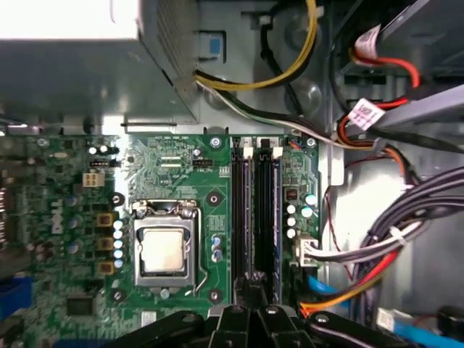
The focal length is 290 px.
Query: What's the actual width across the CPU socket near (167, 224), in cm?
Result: Side to side, the width of the CPU socket near (167, 224) is about 4.7 centimeters.
